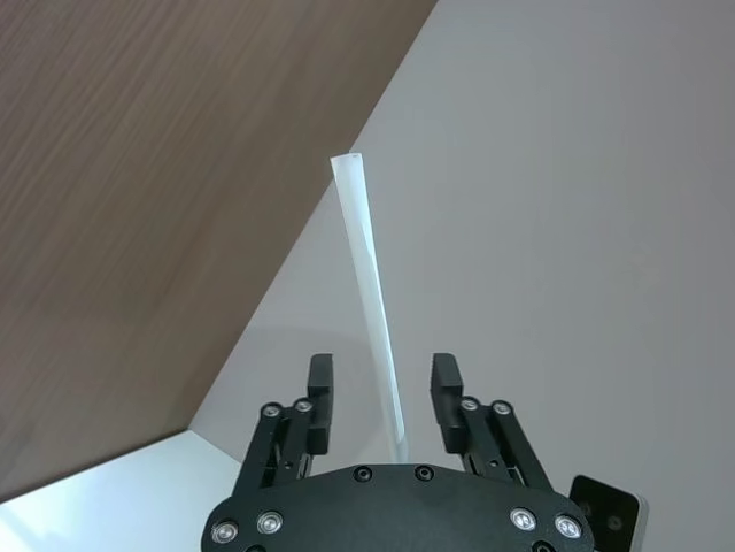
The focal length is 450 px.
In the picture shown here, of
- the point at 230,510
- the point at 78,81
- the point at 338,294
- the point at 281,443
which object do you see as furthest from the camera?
the point at 338,294

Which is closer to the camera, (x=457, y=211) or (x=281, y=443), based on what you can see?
(x=281, y=443)

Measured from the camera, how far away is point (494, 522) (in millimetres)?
108

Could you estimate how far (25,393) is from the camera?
346 millimetres

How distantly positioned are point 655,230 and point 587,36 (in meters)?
0.263

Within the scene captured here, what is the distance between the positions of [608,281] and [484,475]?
1.646 feet

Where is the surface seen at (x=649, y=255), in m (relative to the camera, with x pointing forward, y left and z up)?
(0.549, -0.342, 0.016)

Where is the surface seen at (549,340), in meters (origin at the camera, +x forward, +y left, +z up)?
(0.577, -0.230, -0.092)

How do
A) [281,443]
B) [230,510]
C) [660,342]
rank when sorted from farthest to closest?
[660,342] → [281,443] → [230,510]

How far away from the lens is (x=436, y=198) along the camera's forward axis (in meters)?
0.617

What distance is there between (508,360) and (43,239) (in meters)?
0.511

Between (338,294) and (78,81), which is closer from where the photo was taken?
(78,81)

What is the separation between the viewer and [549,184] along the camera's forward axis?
0.583 m

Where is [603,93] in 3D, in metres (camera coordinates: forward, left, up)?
(0.570, -0.297, 0.222)

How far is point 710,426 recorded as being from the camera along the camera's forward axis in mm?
525

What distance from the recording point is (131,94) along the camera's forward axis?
30.3cm

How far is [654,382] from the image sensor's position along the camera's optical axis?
0.542m

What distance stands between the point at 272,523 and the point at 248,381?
614 millimetres

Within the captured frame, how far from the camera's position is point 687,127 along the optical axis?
0.543 m

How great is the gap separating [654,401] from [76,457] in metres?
0.650

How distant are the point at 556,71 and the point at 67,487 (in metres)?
0.738

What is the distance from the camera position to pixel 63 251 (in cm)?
31.2

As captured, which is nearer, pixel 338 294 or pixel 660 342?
pixel 660 342
